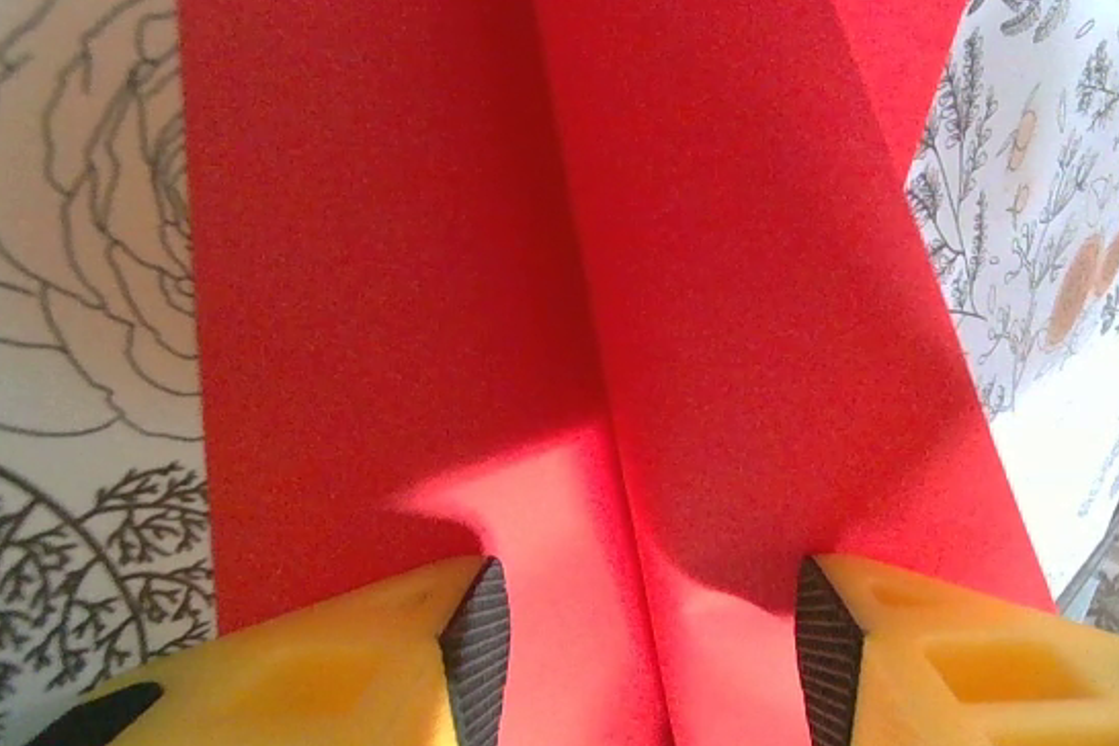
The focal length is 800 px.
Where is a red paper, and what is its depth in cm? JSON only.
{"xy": [408, 369], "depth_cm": 7.5}
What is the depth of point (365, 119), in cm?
6.4
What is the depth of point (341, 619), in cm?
7.3
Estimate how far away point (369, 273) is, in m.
0.069
